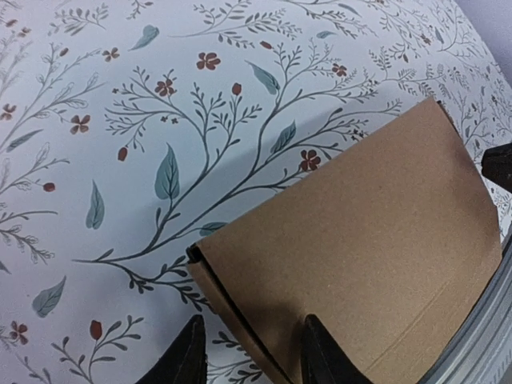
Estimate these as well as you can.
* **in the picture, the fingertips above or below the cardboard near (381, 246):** Below
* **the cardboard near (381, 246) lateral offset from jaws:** Right 57 millimetres
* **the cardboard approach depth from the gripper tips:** 28 millimetres
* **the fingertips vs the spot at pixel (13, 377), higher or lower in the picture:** Higher
